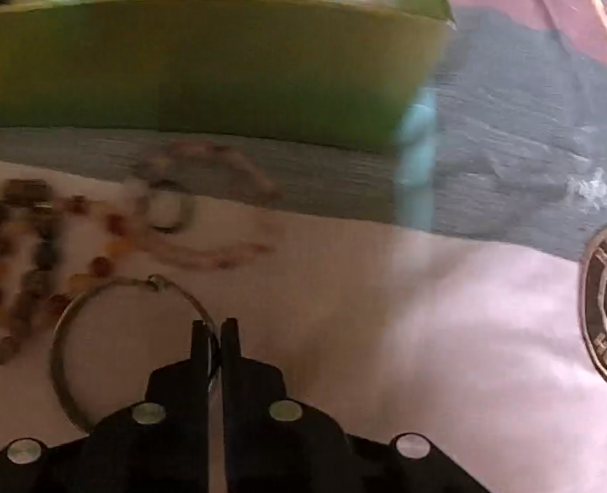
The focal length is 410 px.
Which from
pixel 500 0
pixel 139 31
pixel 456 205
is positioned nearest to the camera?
pixel 139 31

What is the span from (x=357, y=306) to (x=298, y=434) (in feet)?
0.240

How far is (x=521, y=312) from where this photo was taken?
153mm

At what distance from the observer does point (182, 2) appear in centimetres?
9.3

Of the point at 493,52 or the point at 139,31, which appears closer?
the point at 139,31

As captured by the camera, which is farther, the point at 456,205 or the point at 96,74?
the point at 456,205

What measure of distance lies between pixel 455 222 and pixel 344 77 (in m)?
0.075

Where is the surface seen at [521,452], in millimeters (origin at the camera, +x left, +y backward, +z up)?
(-93, -135, -82)

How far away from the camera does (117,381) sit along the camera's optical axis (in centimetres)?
12.5

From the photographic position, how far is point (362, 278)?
148mm

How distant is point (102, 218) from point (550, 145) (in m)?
0.216

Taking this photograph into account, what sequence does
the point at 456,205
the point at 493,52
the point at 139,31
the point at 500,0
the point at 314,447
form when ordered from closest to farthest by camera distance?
the point at 314,447 < the point at 139,31 < the point at 456,205 < the point at 493,52 < the point at 500,0

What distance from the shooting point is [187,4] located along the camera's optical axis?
0.094 m

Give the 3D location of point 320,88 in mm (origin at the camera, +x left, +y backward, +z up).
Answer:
(-7, -129, 52)

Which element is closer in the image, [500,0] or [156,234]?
[156,234]

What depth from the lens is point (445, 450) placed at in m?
0.133

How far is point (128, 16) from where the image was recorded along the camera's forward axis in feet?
0.312

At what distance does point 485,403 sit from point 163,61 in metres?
0.167

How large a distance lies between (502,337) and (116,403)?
147mm

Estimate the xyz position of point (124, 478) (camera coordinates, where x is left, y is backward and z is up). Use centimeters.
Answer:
(2.8, -5.7, -4.0)

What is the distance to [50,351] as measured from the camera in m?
0.124

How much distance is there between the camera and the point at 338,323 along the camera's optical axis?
0.466 feet

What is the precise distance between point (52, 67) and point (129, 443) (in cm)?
12.3
